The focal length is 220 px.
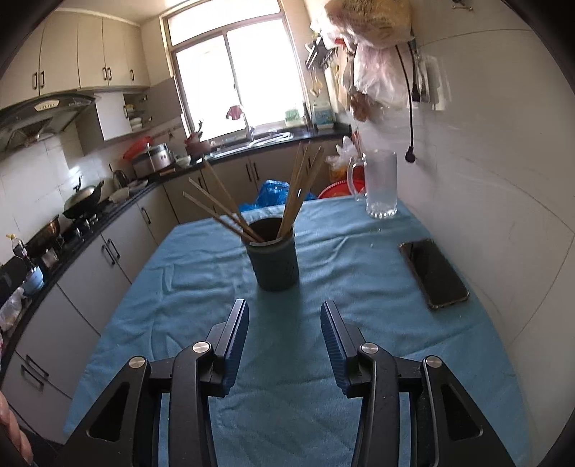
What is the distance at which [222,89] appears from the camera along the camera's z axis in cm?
160.1

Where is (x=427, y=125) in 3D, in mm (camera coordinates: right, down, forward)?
(408, -348, 452)

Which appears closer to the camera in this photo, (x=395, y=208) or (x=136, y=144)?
(x=395, y=208)

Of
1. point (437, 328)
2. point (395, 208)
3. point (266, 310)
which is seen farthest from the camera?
point (395, 208)

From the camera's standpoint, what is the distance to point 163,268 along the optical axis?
489 mm

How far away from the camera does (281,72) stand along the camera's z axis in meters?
1.512

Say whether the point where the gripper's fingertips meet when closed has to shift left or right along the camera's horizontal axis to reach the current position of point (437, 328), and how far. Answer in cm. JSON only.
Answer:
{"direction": "right", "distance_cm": 21.1}

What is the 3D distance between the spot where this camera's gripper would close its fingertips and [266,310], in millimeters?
215

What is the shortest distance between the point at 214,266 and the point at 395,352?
1.242 feet

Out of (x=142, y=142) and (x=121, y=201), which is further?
(x=142, y=142)

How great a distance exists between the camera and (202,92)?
1.606 m

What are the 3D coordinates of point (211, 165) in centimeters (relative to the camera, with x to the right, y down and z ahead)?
(-50.6, -58.4, 141.9)

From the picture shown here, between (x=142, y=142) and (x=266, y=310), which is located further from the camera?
(x=142, y=142)

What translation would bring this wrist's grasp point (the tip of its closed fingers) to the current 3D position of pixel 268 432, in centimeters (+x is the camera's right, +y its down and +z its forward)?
(-1.7, 16.5, 4.9)

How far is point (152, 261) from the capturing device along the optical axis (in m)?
0.528

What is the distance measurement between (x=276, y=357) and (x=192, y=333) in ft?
0.481

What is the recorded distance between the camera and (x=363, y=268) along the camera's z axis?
36.6 cm

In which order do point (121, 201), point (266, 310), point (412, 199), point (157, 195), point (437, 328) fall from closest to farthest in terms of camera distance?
1. point (437, 328)
2. point (266, 310)
3. point (412, 199)
4. point (121, 201)
5. point (157, 195)

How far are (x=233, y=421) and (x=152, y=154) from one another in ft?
5.704

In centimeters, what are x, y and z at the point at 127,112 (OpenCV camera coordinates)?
(-135.1, -117.2, 127.1)

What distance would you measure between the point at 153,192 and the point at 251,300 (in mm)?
1435

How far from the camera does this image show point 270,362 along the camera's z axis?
0.257m

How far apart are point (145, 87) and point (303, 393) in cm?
244.7

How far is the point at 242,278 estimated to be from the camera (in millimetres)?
408

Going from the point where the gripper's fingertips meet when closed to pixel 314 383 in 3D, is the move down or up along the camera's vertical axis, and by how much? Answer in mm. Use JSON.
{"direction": "down", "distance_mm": 123}

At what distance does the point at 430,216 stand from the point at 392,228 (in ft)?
0.876

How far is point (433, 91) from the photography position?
356 millimetres
